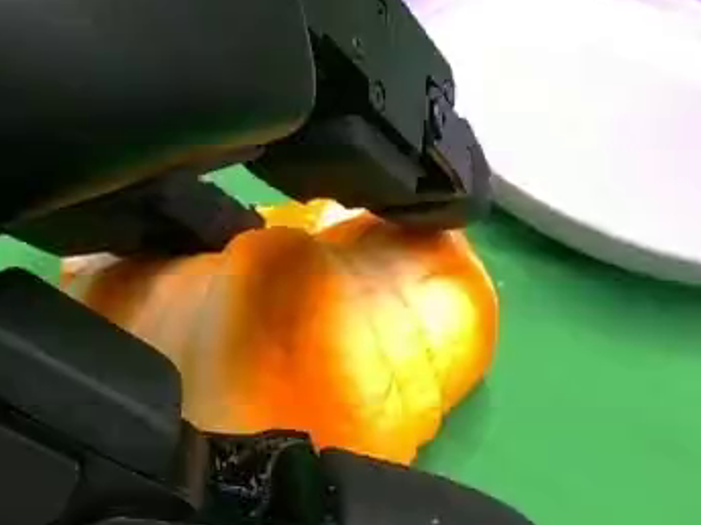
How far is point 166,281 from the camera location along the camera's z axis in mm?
143

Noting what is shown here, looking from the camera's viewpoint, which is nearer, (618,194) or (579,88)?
(618,194)

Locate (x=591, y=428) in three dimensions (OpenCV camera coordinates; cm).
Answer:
(6.0, 4.1, 19.8)

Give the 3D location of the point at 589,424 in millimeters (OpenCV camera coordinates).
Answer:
(59, 41, 198)

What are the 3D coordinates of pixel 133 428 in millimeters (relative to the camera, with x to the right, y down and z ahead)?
(-24, 18, 85)

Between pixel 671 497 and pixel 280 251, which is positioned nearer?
pixel 280 251

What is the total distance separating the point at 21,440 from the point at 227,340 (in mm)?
61

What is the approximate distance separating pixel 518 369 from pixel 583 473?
0.102 ft

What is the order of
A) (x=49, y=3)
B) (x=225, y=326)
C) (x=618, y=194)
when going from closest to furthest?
(x=49, y=3), (x=225, y=326), (x=618, y=194)

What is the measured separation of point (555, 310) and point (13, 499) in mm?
168

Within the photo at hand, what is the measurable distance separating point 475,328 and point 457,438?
0.118 feet

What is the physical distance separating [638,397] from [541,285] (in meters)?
0.04

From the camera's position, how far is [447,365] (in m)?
0.16

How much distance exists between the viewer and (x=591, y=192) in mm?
251

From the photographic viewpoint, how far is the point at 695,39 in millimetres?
314

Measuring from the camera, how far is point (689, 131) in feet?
0.92

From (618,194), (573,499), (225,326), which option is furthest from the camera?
(618,194)

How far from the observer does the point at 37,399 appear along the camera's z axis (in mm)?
82

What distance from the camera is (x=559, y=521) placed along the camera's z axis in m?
0.18

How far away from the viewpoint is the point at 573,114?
10.80 inches

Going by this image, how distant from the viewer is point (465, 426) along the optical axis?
0.630ft

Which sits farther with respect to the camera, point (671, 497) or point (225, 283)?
point (671, 497)

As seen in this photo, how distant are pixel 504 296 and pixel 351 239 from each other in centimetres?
7.4
